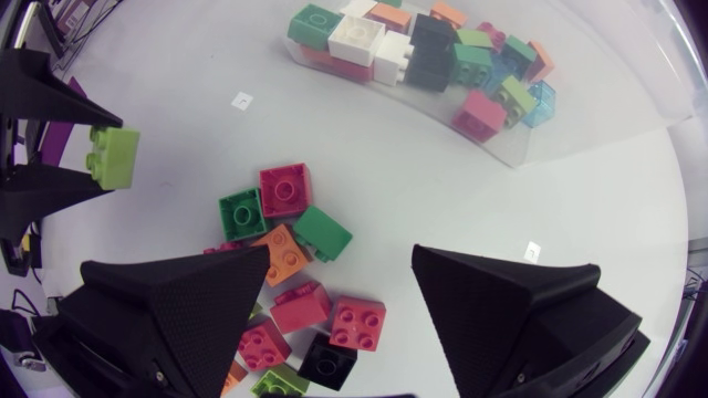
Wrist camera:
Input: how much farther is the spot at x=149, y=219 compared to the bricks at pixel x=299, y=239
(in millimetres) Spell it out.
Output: Forty millimetres
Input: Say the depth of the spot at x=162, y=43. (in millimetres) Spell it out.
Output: Two hundred forty millimetres
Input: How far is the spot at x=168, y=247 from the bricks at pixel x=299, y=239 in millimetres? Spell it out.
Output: One hundred thirty-six millimetres
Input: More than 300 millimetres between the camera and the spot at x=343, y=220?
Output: Nope
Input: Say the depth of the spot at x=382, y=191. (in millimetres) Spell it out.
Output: One hundred seventy-eight millimetres
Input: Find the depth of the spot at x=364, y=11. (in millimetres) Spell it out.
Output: One hundred six millimetres
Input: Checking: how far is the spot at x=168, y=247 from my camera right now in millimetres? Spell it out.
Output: One hundred eighty-one millimetres
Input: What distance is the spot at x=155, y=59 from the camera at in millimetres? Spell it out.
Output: Two hundred thirty-four millimetres
